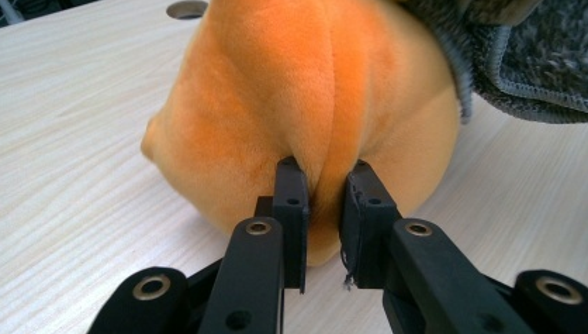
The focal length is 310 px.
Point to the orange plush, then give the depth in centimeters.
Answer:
(300,88), 9.0 centimeters

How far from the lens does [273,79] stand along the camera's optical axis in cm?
10.2

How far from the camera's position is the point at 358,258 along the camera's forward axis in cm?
8.0

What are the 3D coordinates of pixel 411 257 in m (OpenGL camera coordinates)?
(0.024, -0.018, -0.062)

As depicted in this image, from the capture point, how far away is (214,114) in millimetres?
125

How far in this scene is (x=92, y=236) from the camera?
0.570 ft

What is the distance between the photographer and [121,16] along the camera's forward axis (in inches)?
13.05

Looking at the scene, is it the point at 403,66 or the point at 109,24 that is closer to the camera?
the point at 403,66

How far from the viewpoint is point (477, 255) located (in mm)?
177

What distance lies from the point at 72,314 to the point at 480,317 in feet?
0.581

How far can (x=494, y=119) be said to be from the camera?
0.829ft

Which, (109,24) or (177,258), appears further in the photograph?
(109,24)

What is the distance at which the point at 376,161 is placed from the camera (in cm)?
11.3

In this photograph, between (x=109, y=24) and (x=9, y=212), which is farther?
(x=109, y=24)

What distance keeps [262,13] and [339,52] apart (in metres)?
0.030

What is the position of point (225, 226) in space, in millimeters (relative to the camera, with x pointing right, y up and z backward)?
(-30, -26, -133)

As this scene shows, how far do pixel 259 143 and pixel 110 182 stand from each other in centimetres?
14.2

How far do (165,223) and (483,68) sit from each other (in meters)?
0.184
